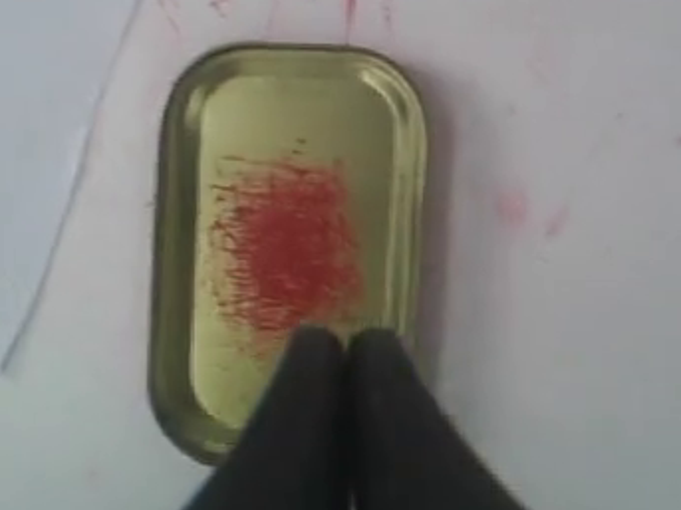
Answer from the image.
what depth is the surface at (408, 12) at
Measure in inches.
Answer: The surface at (408, 12) sits about 11.4 in away.
In the actual world, the surface at (104, 161) is how far from the surface at (483, 145) (inches)?
Answer: Just about 4.8 in.
Guess how far the surface at (507, 199) is from the lens. Measure in inches.
Answer: The surface at (507, 199) sits about 11.4 in away.
i need the depth for the surface at (169, 231)
Measure in inches.
Answer: Somewhere near 12.3 in.
